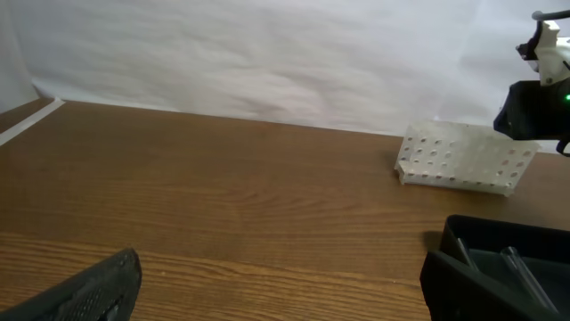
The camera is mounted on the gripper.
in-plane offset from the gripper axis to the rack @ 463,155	Right by 28 cm, down by 11 cm
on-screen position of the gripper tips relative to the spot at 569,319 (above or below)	Above
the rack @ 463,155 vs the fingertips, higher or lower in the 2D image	Higher
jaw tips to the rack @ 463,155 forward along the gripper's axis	34 cm
